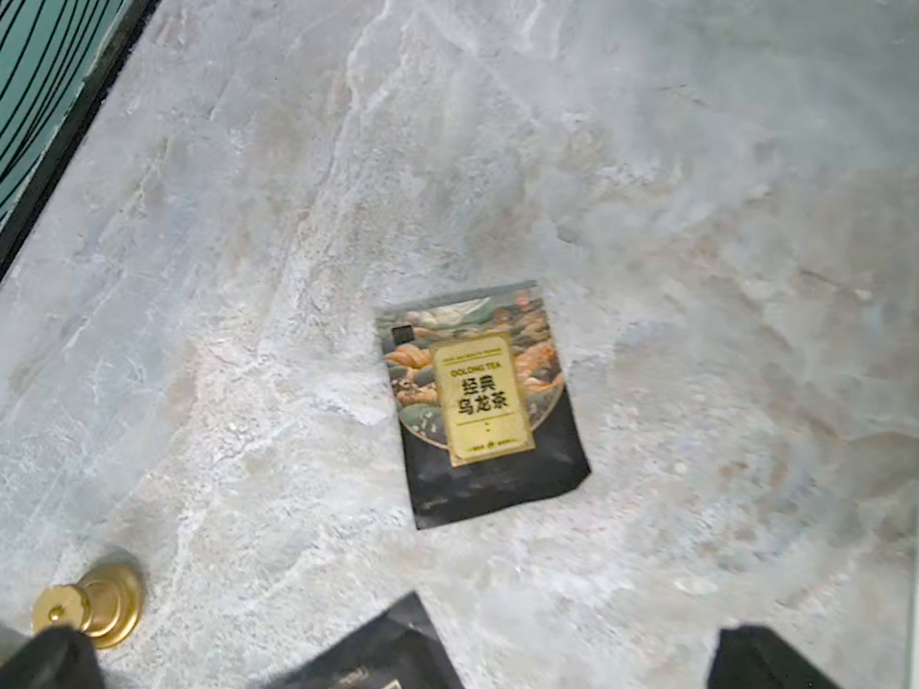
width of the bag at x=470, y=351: 7.7 cm
